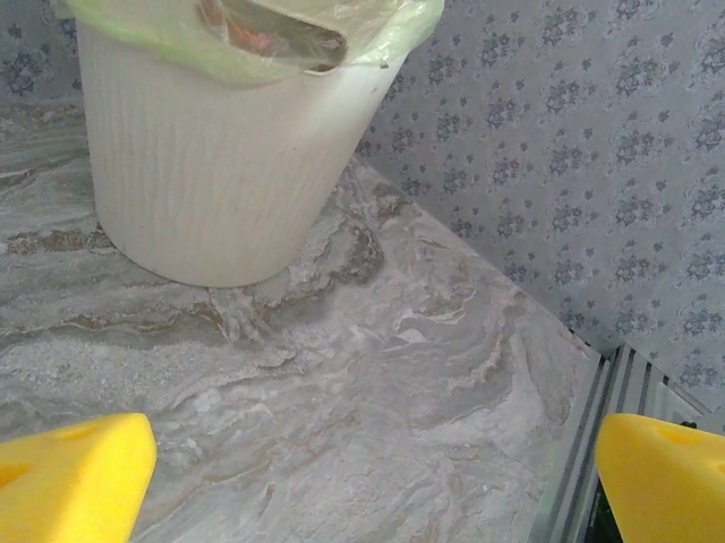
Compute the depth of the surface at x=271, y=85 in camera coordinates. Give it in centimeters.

27.5 cm

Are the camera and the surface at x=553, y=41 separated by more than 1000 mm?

No

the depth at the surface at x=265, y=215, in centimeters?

37.9 cm

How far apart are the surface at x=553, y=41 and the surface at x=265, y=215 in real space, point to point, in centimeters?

46.6 cm

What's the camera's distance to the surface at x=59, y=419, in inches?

12.3 in

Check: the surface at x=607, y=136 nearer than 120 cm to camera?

Yes

